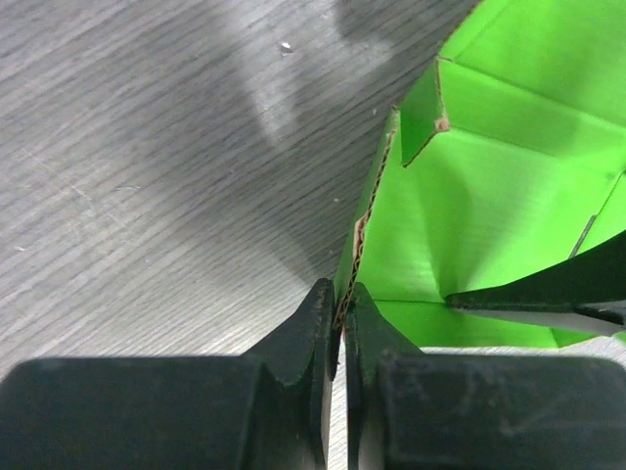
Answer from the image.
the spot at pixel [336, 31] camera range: 0.12 metres
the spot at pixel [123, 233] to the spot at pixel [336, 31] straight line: 0.09 metres
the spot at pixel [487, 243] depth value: 0.18 metres
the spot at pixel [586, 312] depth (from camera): 0.12 metres
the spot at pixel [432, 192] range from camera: 0.16 metres
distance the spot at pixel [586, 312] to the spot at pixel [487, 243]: 0.06 metres
